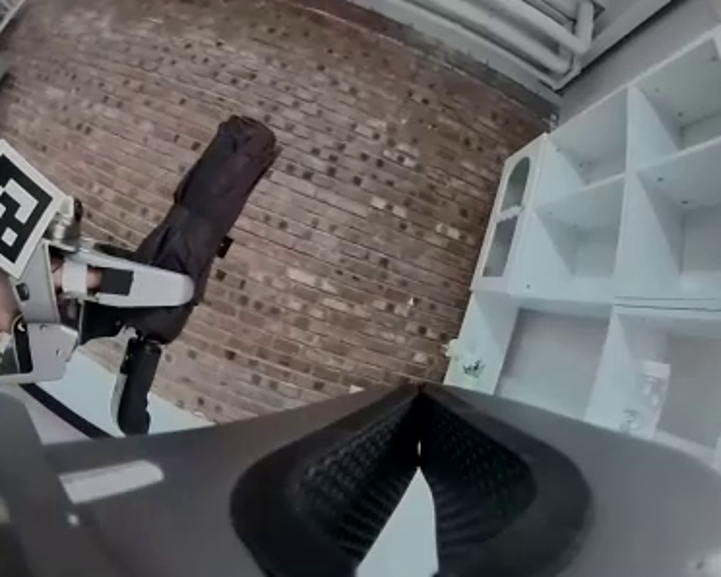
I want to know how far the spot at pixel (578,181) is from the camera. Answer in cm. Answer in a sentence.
The depth is 84.1 cm.
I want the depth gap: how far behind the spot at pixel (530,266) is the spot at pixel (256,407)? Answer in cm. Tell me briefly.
Estimated 35.2 cm.
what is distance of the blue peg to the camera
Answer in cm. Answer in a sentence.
I'd need a view that shows the blue peg, and this one doesn't.
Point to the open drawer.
I don't see the open drawer anywhere in the frame.
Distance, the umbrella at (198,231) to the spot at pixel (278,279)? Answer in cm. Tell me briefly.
Somewhere around 93.4 cm.
